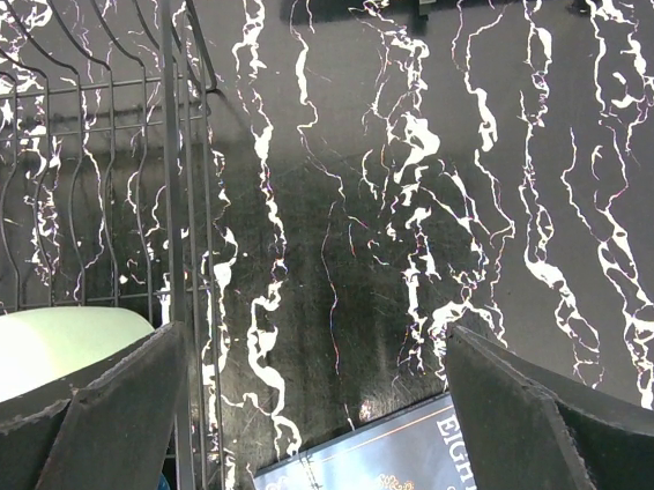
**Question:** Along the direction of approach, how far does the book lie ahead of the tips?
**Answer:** 9 millimeters

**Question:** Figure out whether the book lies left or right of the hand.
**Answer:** right

